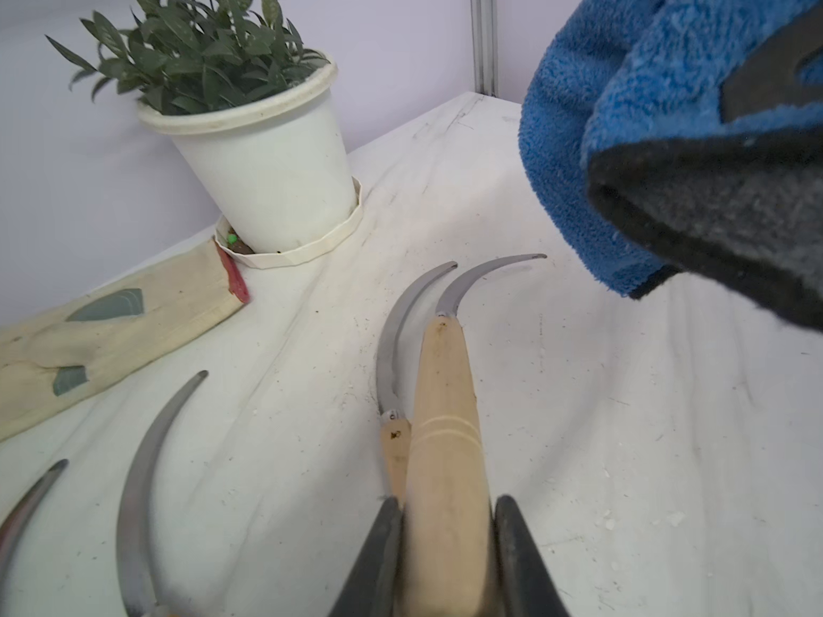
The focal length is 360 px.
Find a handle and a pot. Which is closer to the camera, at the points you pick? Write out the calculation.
Handle: pixel (448, 594), depth ~ 6.6 cm
Pot: pixel (264, 153), depth ~ 29.5 cm
Depths: 6.6 < 29.5
Closer to the camera: handle
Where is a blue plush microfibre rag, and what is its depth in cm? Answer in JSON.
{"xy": [637, 65], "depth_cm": 9.4}
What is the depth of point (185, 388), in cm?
28.6
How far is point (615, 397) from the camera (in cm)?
24.5
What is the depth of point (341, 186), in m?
0.368
